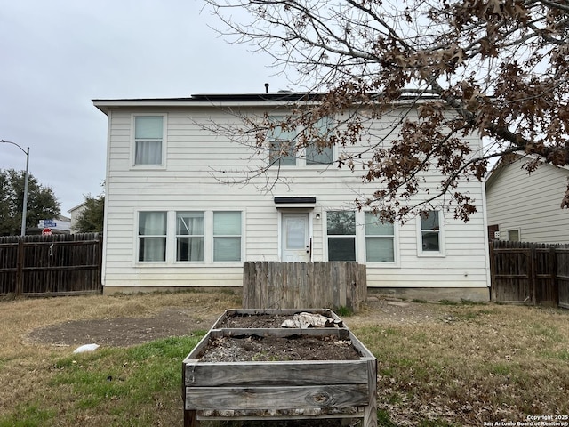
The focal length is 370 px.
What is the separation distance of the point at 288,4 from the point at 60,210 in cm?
4168

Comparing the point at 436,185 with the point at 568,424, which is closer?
the point at 568,424

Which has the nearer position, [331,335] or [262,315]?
[331,335]

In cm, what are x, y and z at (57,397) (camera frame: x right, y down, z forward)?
(-229, 185, 368)

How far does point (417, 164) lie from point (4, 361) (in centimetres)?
577

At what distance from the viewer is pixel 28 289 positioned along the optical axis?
11000 millimetres

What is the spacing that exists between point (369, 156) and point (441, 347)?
21.8 feet

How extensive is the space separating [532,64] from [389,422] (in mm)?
4142

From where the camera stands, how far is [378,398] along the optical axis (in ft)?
12.2

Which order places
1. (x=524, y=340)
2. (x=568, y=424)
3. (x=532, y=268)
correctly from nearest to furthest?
(x=568, y=424) < (x=524, y=340) < (x=532, y=268)

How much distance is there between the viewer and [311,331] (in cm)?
371

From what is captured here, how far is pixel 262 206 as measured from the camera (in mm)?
10883

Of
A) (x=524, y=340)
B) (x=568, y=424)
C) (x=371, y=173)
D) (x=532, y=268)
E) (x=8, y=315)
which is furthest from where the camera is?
(x=532, y=268)

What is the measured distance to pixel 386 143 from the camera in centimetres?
1049

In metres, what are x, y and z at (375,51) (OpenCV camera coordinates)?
(0.88, -1.56, 3.51)

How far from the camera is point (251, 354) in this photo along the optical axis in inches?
119

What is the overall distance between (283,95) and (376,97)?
2.57m

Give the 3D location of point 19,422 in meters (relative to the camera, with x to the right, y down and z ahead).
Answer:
(-2.27, 1.79, 3.13)

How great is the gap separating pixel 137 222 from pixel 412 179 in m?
8.83

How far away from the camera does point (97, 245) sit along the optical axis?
1110 cm

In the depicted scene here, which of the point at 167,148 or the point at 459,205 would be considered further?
the point at 167,148

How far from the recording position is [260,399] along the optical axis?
2412mm

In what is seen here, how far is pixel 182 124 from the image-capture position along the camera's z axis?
36.5ft
